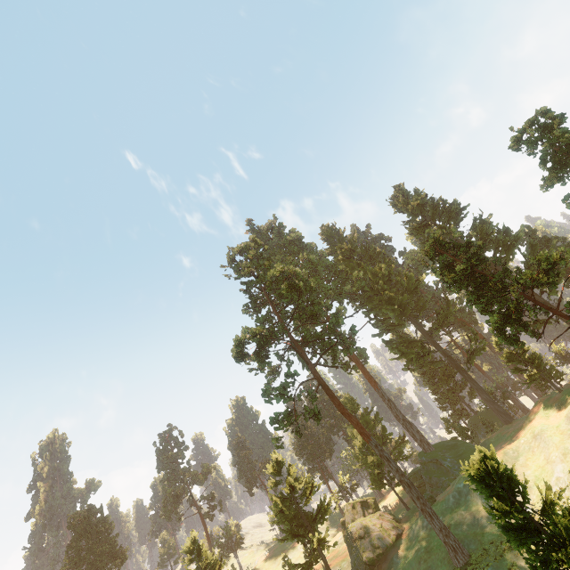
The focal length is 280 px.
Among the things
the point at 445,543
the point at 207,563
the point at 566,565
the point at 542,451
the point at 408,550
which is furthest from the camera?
the point at 207,563

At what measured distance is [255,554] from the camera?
69.8 meters

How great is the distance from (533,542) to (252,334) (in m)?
29.6

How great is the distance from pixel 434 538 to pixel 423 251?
31355 mm

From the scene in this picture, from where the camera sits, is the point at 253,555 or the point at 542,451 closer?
the point at 542,451

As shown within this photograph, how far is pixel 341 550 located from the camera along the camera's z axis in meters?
47.7

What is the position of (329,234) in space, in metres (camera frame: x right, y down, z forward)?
(10.28, -11.73, 66.44)

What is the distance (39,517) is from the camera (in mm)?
79500

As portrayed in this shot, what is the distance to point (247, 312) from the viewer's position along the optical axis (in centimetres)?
4750

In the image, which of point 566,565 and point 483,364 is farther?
point 483,364

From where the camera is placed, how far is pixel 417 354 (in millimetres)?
47844

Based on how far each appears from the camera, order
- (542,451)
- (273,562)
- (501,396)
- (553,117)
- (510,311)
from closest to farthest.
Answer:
(510,311)
(553,117)
(542,451)
(501,396)
(273,562)

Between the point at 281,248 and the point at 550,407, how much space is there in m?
50.4

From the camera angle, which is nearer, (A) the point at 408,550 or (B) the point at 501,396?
(A) the point at 408,550

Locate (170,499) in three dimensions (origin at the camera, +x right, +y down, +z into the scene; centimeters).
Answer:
(-2585, 4838, 6438)

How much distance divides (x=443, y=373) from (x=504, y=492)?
48.9 m

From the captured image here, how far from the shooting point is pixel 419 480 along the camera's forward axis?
4600 cm

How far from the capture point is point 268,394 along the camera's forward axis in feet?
117

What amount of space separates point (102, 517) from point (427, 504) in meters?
65.2

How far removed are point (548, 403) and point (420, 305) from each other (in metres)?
23.6

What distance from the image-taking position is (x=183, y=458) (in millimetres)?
73250

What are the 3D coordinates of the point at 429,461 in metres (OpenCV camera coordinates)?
(21.33, 26.05, 42.00)

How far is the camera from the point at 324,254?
60.0 meters
